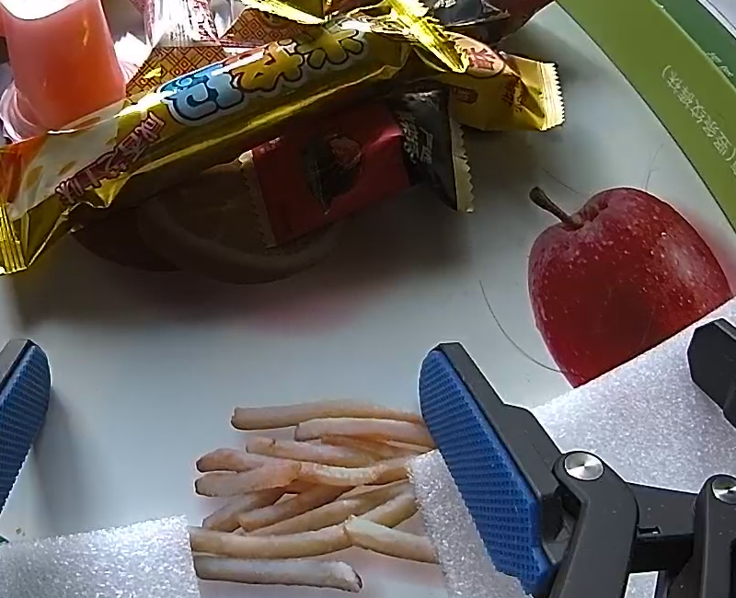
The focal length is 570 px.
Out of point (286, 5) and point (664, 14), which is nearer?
point (286, 5)

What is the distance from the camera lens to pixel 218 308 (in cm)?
12.8

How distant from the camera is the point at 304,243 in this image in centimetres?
14.1

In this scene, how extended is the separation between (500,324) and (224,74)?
0.09 m

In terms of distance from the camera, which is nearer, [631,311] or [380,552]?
[380,552]

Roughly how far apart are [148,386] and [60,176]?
52 millimetres

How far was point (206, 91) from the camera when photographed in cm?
12.1

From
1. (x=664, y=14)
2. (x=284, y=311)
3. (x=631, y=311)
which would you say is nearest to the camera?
(x=284, y=311)

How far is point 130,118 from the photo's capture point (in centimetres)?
11.6

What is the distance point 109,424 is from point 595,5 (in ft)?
0.77

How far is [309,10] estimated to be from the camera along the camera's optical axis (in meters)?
0.13

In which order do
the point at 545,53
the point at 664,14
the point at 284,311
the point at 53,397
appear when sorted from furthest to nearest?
the point at 545,53 → the point at 664,14 → the point at 284,311 → the point at 53,397

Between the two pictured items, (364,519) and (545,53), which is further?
(545,53)

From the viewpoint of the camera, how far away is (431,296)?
0.465ft

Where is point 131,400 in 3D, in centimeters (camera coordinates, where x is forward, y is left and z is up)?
(11.4, 5.0, -2.3)

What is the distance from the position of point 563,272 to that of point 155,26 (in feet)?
0.45

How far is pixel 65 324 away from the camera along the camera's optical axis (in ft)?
0.38

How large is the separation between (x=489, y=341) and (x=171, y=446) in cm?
7.8

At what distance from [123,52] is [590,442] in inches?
7.05

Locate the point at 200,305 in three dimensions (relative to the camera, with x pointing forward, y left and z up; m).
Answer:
(0.127, 0.039, -0.002)

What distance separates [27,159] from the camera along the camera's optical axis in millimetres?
114

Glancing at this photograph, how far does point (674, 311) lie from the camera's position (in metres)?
0.16

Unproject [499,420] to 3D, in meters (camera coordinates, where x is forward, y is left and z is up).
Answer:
(0.095, -0.023, -0.021)
